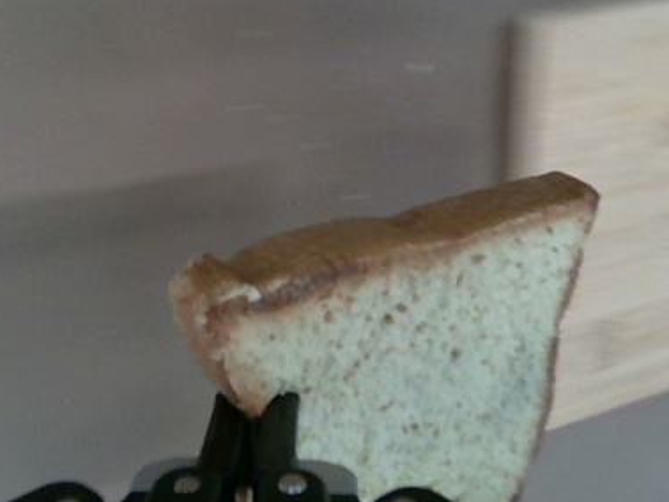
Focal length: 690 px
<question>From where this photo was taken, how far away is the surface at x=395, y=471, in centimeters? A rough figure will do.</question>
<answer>Roughly 19 cm.</answer>
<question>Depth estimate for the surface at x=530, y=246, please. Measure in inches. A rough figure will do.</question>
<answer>That's 7 in.</answer>
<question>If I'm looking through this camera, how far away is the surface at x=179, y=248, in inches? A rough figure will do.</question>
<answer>Approximately 11 in.</answer>
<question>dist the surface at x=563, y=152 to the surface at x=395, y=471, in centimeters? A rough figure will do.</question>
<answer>approx 19 cm</answer>
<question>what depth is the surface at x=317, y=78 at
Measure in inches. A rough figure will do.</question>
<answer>11 in.</answer>
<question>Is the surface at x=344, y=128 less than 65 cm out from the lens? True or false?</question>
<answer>true</answer>
